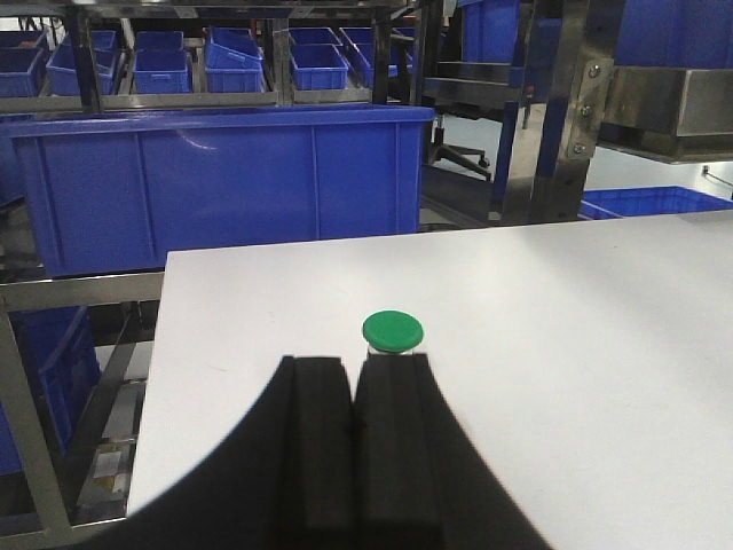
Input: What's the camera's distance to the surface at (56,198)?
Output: Approx. 61.0 centimetres
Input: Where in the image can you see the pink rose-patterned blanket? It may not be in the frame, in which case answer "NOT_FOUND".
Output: NOT_FOUND
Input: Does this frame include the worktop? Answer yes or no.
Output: Yes
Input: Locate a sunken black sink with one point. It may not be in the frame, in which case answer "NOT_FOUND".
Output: NOT_FOUND
